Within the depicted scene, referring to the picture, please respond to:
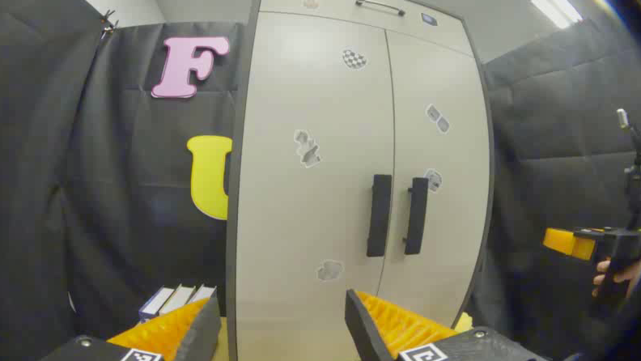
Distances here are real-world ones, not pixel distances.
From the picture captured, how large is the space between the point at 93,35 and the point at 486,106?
143.1 centimetres

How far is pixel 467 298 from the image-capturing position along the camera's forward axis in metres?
0.502

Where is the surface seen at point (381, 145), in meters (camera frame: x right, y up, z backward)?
(0.106, 0.067, -0.432)

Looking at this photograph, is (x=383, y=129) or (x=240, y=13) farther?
(x=240, y=13)

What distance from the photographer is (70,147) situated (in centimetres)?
61.2

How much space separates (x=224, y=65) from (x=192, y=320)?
0.960 metres

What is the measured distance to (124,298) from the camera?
67.6 cm

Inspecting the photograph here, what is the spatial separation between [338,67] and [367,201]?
0.265 m

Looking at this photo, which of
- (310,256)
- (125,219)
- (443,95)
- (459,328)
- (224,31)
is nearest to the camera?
(310,256)

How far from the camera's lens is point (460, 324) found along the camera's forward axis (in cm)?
62.3

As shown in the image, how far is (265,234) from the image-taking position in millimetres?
392

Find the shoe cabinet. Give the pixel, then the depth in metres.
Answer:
(358, 184), 0.424 metres

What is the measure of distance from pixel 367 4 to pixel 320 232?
1.748 feet

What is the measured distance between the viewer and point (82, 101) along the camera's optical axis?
0.628 meters

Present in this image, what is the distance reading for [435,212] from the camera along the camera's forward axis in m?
0.462

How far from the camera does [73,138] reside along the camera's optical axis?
61.7cm

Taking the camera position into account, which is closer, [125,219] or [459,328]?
[459,328]

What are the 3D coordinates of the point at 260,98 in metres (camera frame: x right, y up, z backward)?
(-0.093, 0.149, -0.385)
